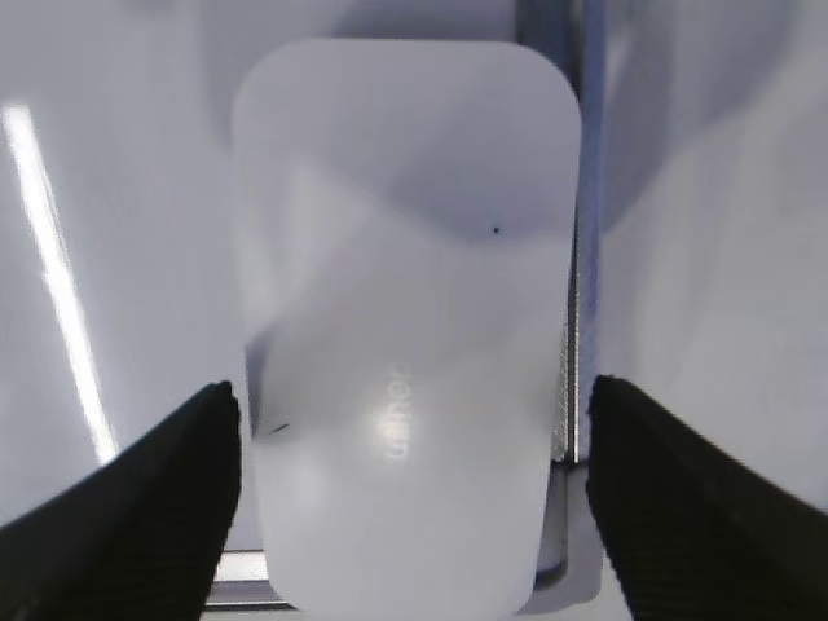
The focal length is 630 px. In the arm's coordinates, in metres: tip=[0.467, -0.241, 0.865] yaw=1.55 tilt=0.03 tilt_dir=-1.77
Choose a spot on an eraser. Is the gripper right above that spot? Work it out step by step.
Eraser: at (408, 296)
Going straight down, the gripper lands at: (411, 408)
Error right in the picture: about 0.000 m
Error up in the picture: about 0.023 m
Picture right, in the arm's axes = (cos(yaw), sin(yaw)) = (cos(1.55), sin(1.55)) = (0.021, 1.000)
Picture up, in the arm's axes = (-sin(yaw), cos(yaw)) = (-1.000, 0.021)
Move = error right * picture right + error up * picture up = 0.000 * (0.021, 1.000) + 0.023 * (-1.000, 0.021) = (-0.023, 0.000) m
Goal = tip + move = (0.467, -0.241) + (-0.023, 0.000) = (0.444, -0.241) m
Distance to move = sqrt((-0.023)^2 + 0.000^2) = 0.023 m
Lined up (within 0.02 m)? 0.023 >= 0.02, so no
